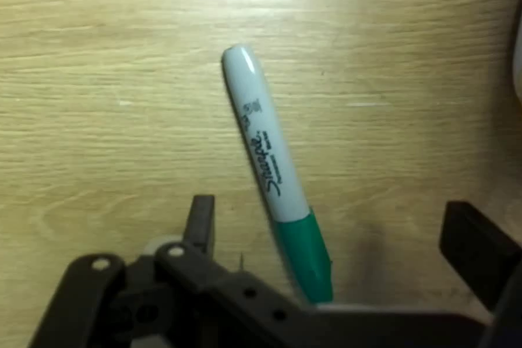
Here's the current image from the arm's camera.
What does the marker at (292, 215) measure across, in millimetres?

Probably around 19 millimetres.

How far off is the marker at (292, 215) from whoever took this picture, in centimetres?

It's 21 centimetres away.

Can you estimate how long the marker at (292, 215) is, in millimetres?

About 138 millimetres.

